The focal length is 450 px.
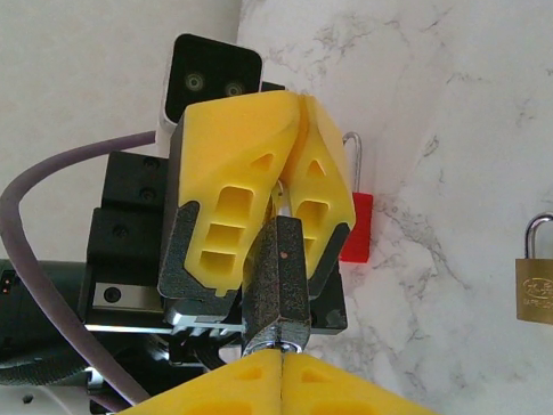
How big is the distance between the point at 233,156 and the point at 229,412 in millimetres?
64

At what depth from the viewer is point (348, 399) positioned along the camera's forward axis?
7.1 centimetres

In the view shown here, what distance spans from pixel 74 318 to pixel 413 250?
0.573 feet

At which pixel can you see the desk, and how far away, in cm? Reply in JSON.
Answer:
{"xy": [506, 63], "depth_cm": 20.2}

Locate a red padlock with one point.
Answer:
[358, 228]

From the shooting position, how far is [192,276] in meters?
0.139

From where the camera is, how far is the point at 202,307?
0.149 metres

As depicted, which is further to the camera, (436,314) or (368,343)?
(368,343)

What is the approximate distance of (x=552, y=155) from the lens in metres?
0.177

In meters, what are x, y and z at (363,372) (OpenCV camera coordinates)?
(0.055, 0.104, 0.283)

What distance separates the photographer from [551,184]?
177mm

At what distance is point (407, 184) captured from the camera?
0.261m

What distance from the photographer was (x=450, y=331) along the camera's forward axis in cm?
21.8

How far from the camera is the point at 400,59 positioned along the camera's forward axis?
10.94 inches

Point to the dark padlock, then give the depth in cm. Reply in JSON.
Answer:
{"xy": [276, 279], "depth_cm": 10.0}

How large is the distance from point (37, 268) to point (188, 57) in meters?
0.105

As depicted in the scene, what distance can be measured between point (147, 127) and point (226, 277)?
608 millimetres

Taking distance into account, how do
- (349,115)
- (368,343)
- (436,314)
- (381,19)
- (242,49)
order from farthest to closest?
(349,115)
(381,19)
(368,343)
(436,314)
(242,49)

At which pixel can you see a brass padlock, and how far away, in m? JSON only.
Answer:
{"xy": [549, 279], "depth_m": 0.163}

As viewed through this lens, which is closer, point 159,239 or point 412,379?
point 159,239

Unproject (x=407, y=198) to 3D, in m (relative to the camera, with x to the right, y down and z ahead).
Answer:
(0.076, -0.005, 0.259)
